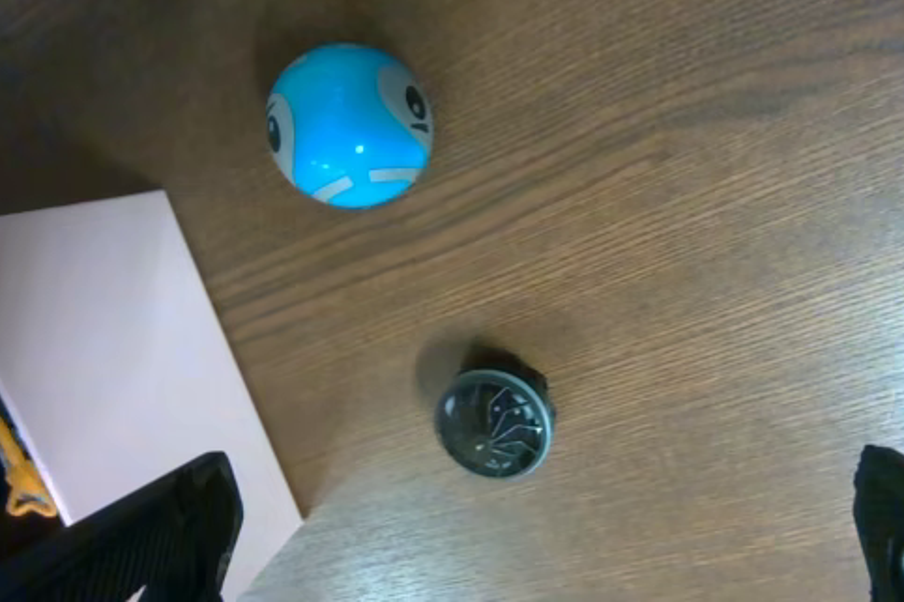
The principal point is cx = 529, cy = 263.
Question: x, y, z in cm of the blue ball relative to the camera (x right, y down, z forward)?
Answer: -6.1, -5.3, 20.6

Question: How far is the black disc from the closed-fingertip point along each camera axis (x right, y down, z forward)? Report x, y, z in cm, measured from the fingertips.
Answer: -1.5, 3.0, 16.4

